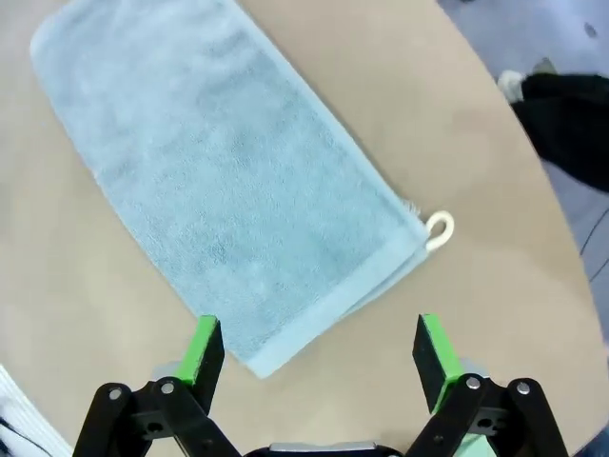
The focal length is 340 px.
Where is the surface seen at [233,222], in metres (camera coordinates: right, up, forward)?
(-0.052, 0.008, 0.246)

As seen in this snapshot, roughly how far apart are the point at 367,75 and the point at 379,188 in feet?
0.271

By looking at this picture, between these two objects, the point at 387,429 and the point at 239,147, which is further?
the point at 387,429

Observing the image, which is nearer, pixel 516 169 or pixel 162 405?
pixel 162 405

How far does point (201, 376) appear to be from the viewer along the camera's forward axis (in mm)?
100

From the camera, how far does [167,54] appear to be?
0.225 metres

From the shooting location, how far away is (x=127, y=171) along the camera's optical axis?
0.790ft

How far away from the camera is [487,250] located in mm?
247

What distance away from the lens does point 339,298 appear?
254 mm

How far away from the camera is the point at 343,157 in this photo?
9.32 inches

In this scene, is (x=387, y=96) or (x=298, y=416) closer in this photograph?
(x=387, y=96)

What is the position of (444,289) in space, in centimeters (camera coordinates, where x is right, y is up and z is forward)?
(10.9, -4.4, 25.2)

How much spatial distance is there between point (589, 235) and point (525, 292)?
4.549ft

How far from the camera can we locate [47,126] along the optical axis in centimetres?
23.5

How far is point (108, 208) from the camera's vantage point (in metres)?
0.246

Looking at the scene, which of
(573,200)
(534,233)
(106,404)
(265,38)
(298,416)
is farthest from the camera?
(573,200)

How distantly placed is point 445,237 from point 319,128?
0.123m

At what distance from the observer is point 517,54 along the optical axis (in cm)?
99.8

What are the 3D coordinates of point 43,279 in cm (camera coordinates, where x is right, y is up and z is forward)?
(-25.0, -4.4, 25.9)

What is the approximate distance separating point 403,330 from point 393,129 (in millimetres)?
154

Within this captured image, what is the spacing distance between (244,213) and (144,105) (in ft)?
0.381

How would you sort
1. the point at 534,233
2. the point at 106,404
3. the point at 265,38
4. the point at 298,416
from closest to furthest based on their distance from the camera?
the point at 106,404 < the point at 265,38 < the point at 534,233 < the point at 298,416

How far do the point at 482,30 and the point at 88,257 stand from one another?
134.8cm
